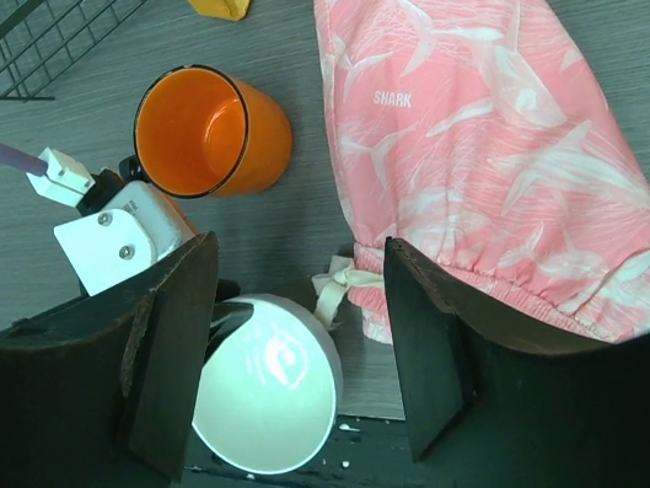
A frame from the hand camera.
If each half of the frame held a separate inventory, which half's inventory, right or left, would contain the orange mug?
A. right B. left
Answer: B
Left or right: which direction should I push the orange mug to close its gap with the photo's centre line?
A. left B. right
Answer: B
